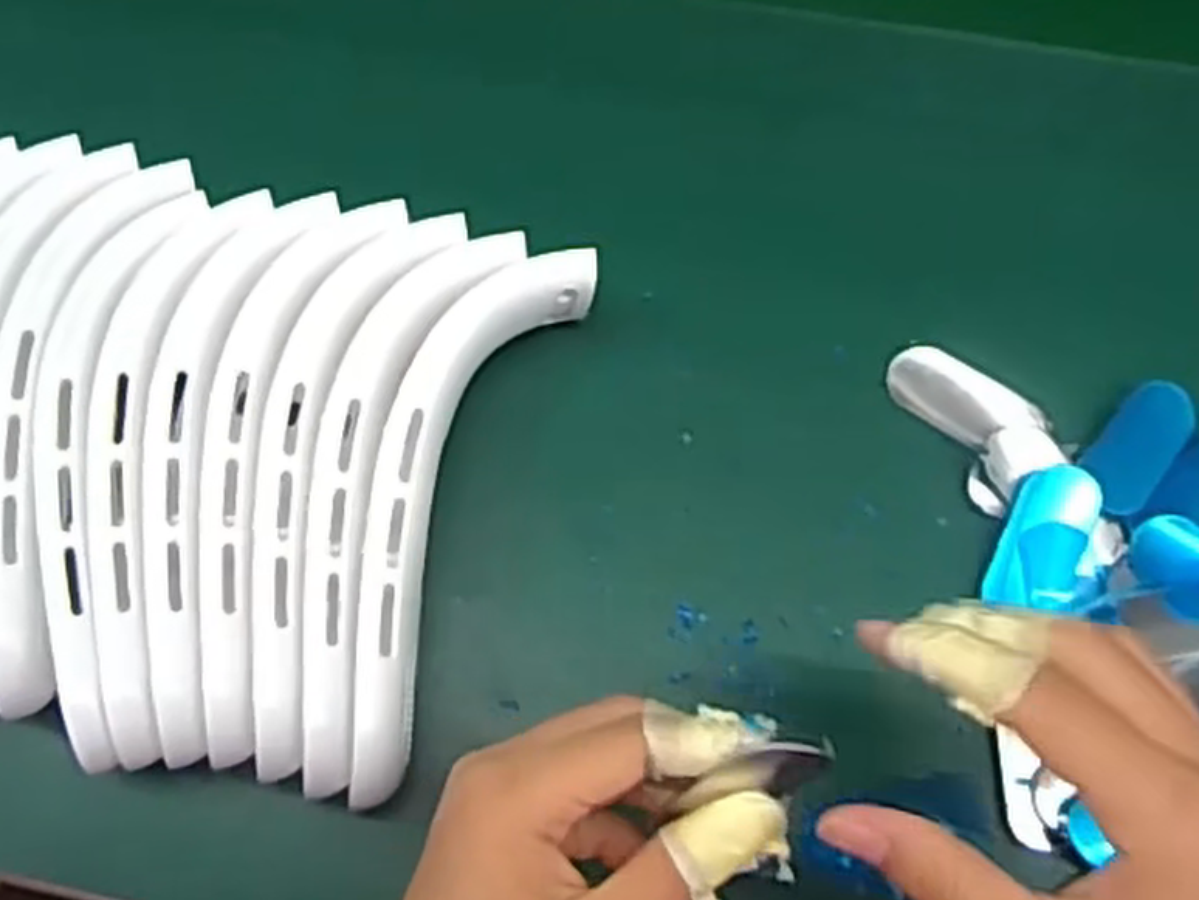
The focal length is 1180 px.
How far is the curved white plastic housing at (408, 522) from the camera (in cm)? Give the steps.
Edges: (572, 249), (349, 807)
Real span ≈ 20.7 cm
Span in pixels = sqrt((572 - 349)^2 + (807 - 249)^2) = 601 px
Depth = focal length * real span / span in pixels = 1180 * 20.7 / 601 = 40.6 cm
